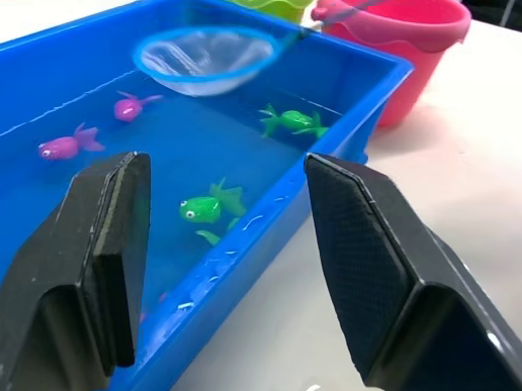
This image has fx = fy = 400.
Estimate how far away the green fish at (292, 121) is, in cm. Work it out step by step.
Actual span ≈ 4.4 cm
Edge pixels: (261, 121), (320, 122)
Span in the image = √((320 − 261)² + (122 − 121)²) = 59 px
Distance = focal length × actual span / span in the image = 400 × 4.4 / 59 = 29.8 cm
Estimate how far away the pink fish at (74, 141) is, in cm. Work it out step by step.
Actual span ≈ 3.7 cm
Edge pixels: (39, 150), (95, 136)
Span in the image = √((95 − 39)² + (150 − 136)²) = 58 px
Distance = focal length × actual span / span in the image = 400 × 3.7 / 58 = 25.5 cm
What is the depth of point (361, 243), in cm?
6.7
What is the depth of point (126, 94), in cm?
29.7
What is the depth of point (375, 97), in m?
0.226
